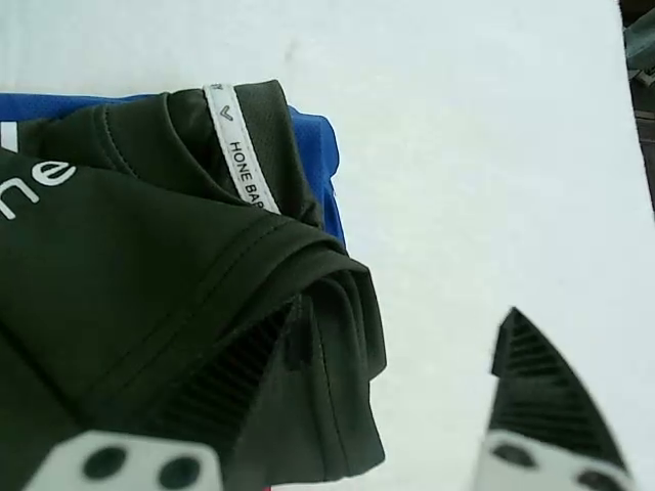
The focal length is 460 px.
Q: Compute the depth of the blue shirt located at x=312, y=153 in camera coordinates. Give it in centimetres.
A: 18.2cm
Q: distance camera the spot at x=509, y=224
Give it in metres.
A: 0.263m
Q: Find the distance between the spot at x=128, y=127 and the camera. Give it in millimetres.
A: 151mm
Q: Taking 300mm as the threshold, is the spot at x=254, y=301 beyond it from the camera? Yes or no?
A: No
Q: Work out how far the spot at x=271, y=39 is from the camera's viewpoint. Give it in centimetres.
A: 23.6cm
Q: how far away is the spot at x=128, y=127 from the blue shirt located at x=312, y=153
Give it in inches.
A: 2.6in
